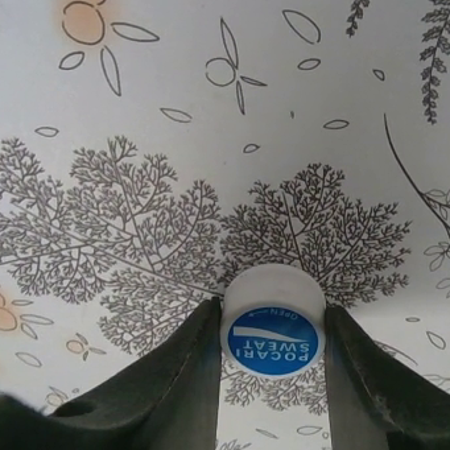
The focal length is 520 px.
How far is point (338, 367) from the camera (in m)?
0.116
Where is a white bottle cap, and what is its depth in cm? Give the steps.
Location: (273, 302)
Endpoints: (271, 378), (274, 264)
Size in the image = √((274 − 271)² + (378 − 264)²) = 114 px
Physical size ≈ 3.2 cm
Distance = focal length × physical size / size in the image = 520 × 3.2 / 114 = 14.6 cm
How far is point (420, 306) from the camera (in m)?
0.151
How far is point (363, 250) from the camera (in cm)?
14.2
